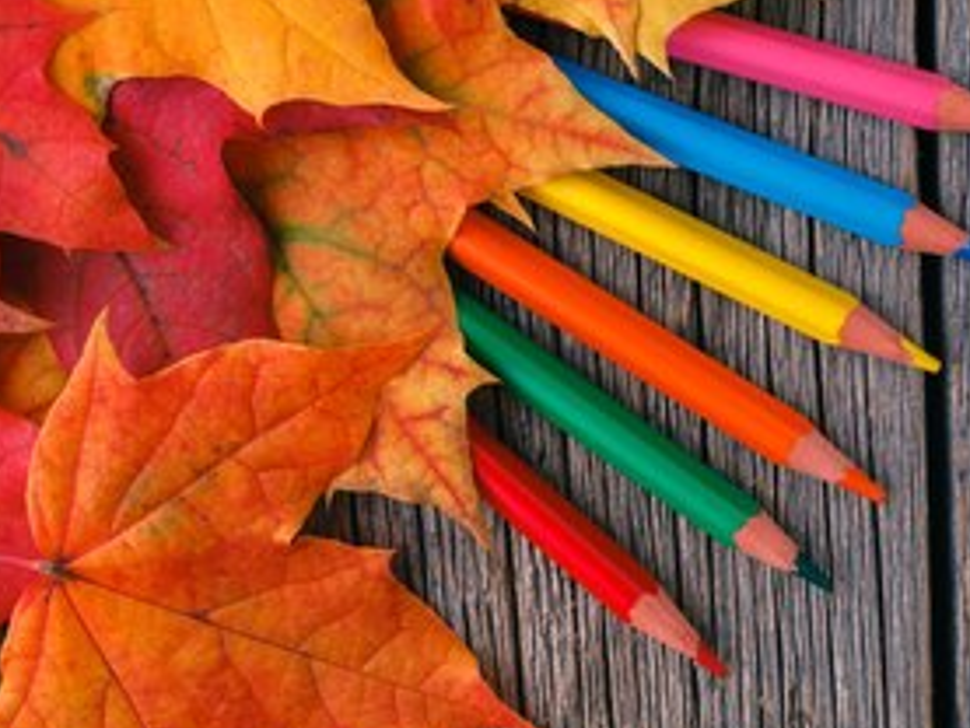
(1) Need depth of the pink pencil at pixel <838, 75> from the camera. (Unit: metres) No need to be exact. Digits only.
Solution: 0.44
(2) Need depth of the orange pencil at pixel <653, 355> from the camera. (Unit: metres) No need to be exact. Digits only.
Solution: 0.44
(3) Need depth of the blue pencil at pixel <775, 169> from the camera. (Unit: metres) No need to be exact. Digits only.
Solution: 0.44
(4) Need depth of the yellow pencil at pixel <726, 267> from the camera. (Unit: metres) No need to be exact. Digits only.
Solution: 0.44
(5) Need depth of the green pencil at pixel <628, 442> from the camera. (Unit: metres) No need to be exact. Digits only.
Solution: 0.44
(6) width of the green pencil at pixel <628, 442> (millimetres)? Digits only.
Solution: 8
